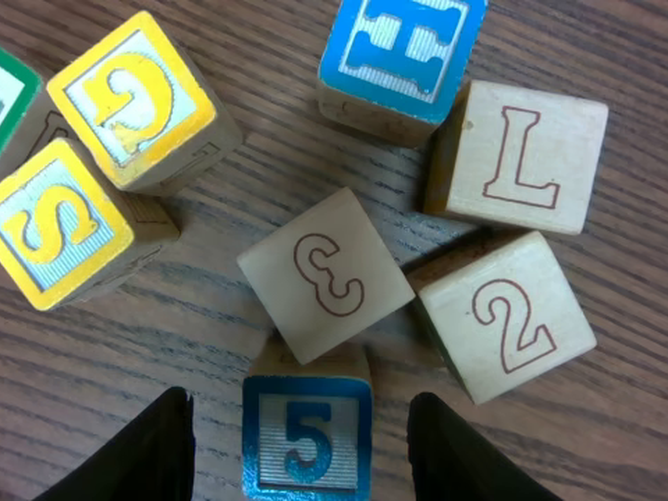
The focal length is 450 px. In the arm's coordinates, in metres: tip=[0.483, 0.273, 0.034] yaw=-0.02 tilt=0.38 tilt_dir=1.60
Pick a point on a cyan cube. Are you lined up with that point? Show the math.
Cyan cube: pixel (401, 41)
Going straight down, the gripper lands at: (311, 401)
Offset right in the picture ≈ 0.018 m
Offset up in the picture ≈ 0.079 m
Picture right, in the arm's axes = (cos(yaw), sin(yaw)) = (cos(-0.02), sin(-0.02)) = (1.000, -0.020)
Picture up, in the arm's axes = (-sin(yaw), cos(yaw)) = (0.020, 1.000)
Move = offset right · picture right + offset up · picture up = 0.018 · (1.000, -0.020) + 0.079 · (0.020, 1.000) = (0.020, 0.079) m
Goal = tip + move = (0.483, 0.273) + (0.020, 0.079) = (0.503, 0.352) m
Length of the move = √(0.020² + 0.079²) = 0.081 m
Lined up (within 0.02 m)? 0.081 ≥ 0.02, so no
